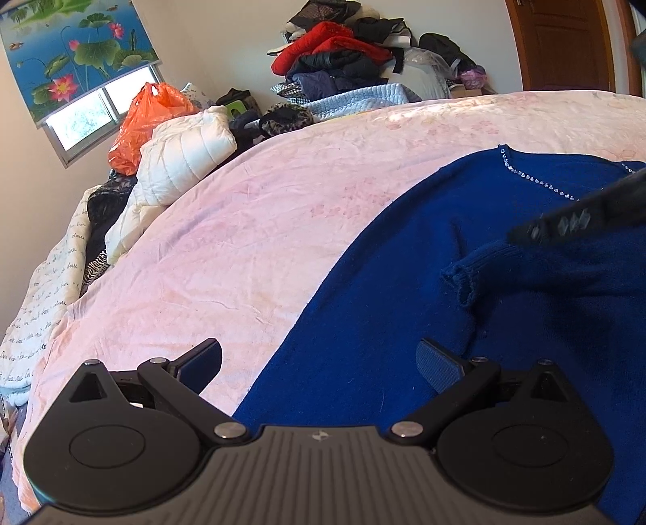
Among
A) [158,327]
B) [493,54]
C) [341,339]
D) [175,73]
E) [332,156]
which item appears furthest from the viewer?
[175,73]

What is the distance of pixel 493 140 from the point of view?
1.166 ft

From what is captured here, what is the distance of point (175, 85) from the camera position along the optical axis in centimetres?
208.7

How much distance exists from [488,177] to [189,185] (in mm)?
636

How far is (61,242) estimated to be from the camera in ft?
2.40

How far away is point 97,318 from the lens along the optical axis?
1.245 feet

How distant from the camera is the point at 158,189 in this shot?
65.7cm

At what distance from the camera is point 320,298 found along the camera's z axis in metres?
0.25

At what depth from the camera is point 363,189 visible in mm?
366

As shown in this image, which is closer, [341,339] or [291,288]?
[341,339]

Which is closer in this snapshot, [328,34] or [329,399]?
[329,399]

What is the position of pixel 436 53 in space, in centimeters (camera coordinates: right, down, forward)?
(76.9, -139.7, 150.2)

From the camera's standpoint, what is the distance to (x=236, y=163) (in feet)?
2.09

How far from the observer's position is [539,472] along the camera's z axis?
3.7 cm

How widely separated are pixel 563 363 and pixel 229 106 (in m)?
2.67

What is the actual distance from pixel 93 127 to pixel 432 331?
2396 millimetres

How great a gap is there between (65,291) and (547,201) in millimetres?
907

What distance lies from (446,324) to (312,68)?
67.28 inches

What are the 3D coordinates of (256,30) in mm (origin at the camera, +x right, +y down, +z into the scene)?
(-514, -1969, 1908)

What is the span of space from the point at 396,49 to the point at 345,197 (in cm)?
172.7

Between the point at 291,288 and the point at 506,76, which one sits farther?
the point at 506,76

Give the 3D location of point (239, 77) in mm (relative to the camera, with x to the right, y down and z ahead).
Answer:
(-717, -1724, 2302)

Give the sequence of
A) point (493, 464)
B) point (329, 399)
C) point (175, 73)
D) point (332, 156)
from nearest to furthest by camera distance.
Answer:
point (493, 464)
point (329, 399)
point (332, 156)
point (175, 73)
